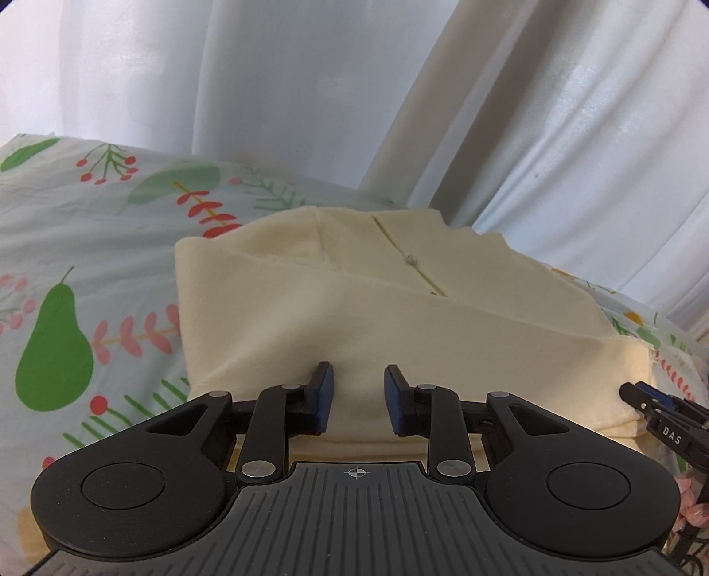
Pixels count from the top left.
If you measured from the camera, would the spot at pixel [270, 246] or the spot at pixel [401, 252] be closer? The spot at pixel [270, 246].
Which one is more distant from the lens: the spot at pixel [361, 472] or the spot at pixel [622, 411]? The spot at pixel [622, 411].
From the camera, how far is the spot at pixel [514, 202], in cm? Roughly is fine. 36 centimeters.
distance camera the spot at pixel [173, 74]
Measure in cm. Roughly is fine. 24 centimeters.
Estimate the camera's range to the spot at pixel [363, 229]. Measure in cm. Roughly is fine. 26 centimeters.
